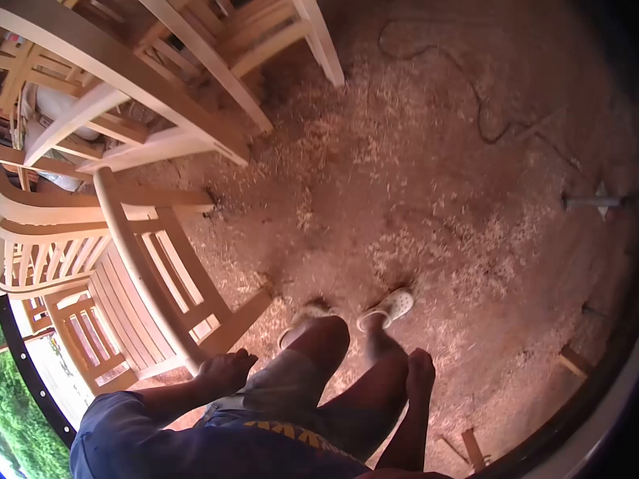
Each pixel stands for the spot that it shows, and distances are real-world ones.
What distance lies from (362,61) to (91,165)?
142.6cm

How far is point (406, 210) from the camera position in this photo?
3.187 ft

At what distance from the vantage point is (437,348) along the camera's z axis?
3.300ft

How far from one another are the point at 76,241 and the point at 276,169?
0.841 m

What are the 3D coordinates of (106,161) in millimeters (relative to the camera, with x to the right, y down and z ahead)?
(-967, -359, 764)

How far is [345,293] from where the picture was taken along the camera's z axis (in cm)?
103.0

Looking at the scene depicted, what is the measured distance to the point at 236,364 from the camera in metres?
0.443

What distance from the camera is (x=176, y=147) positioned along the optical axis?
2.502 ft

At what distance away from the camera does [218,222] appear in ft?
3.459

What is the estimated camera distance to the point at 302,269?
103.9cm

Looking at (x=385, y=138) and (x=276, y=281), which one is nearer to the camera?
(x=385, y=138)

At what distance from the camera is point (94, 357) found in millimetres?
619

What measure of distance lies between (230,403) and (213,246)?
811 millimetres

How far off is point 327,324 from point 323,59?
936 millimetres

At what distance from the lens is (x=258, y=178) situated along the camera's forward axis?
1017mm

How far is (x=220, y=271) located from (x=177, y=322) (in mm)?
648

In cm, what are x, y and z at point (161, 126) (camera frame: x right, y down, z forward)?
(-82.5, -60.6, 100.5)

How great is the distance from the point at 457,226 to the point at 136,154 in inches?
55.40

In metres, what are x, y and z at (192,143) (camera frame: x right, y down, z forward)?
(-0.450, -0.348, 0.747)
